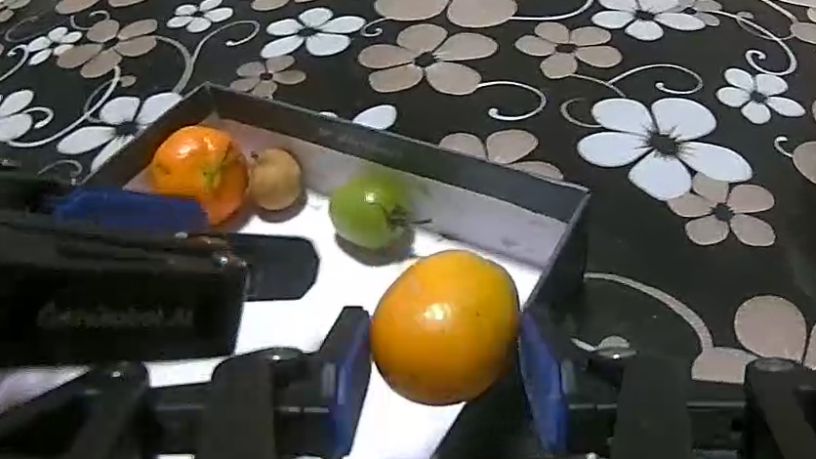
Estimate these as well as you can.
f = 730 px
Would pushing the small brown fruit at (274, 173) to the left, as seen from the camera, move it toward the orange-yellow tomato at (442, 331)?

No

If this photo were rotated 180 degrees, which would then sit nearer the top edge, the small brown fruit at (274, 173) or the orange-yellow tomato at (442, 331)?

The orange-yellow tomato

If a hook dragged the small brown fruit at (274, 173) horizontally until it reached the nearer side edge of the picture, would it move left or right?

Left

